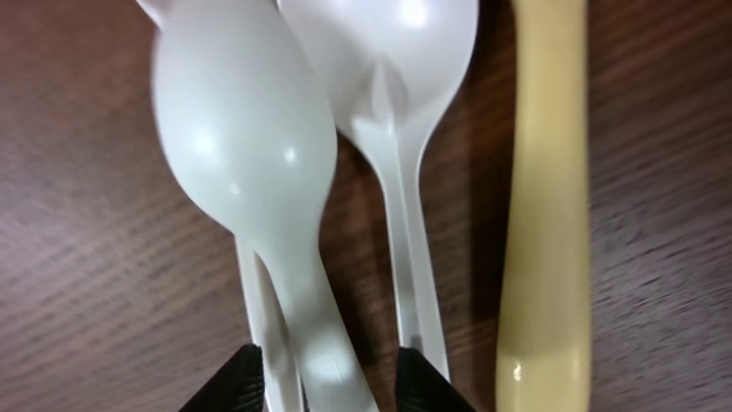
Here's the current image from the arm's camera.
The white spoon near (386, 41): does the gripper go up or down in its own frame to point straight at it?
up
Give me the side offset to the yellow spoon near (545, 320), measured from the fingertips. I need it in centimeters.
5.0 cm right
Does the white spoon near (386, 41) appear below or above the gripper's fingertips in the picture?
above
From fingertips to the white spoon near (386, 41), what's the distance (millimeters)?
roughly 73 mm
